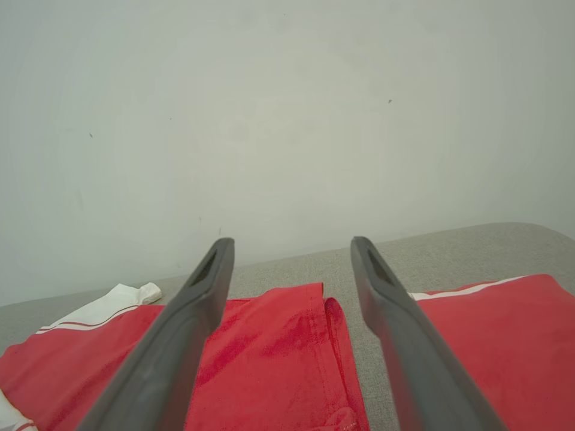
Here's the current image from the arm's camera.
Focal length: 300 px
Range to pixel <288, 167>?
57.0 centimeters
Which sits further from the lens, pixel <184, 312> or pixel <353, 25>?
Pixel <353, 25>
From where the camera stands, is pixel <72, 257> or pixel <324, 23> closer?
Pixel <324, 23>
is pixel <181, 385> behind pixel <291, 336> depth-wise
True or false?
False
